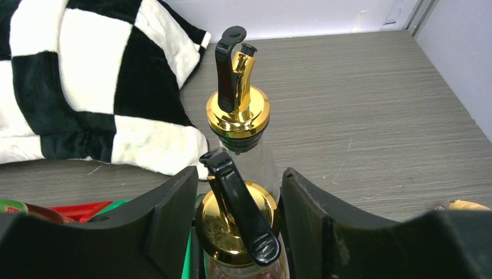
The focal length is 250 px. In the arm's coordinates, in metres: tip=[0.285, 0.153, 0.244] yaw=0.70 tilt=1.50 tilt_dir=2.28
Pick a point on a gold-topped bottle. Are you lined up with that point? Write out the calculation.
Gold-topped bottle: at (238, 104)
Spot straight below the gripper: (251, 256)
Offset right in the image ≈ 0.004 m
Offset up in the image ≈ 0.014 m
Image right, in the arm's axes = (cos(yaw), sin(yaw)) = (cos(0.70), sin(0.70)) = (0.765, 0.644)
Image up, in the arm's axes = (-sin(yaw), cos(yaw)) = (-0.644, 0.765)
Move = offset right × image right + offset up × image up = 0.004 × (0.765, 0.644) + 0.014 × (-0.644, 0.765) = (-0.006, 0.013) m
New position = tip + move = (0.285, 0.153) + (-0.006, 0.013) = (0.279, 0.166) m
Distance to move = √((-0.006)² + 0.013²) = 0.014 m
Lined up (within 0.02 m)? 0.014 < 0.02, so yes
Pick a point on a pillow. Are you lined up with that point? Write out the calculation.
Pillow: at (101, 56)
Spot straight below the gripper: (251, 256)
Offset right in the image ≈ -0.192 m
Offset up in the image ≈ 0.219 m
Image right, in the arm's axes = (cos(yaw), sin(yaw)) = (cos(0.70), sin(0.70)) = (0.765, 0.644)
Image up, in the arm's axes = (-sin(yaw), cos(yaw)) = (-0.644, 0.765)
Move = offset right × image right + offset up × image up = -0.192 × (0.765, 0.644) + 0.219 × (-0.644, 0.765) = (-0.288, 0.044) m
New position = tip + move = (0.285, 0.153) + (-0.288, 0.044) = (-0.003, 0.197) m
Distance to move = √((-0.288)² + 0.044²) = 0.291 m
Lined up (within 0.02 m)? 0.291 ≥ 0.02, so no
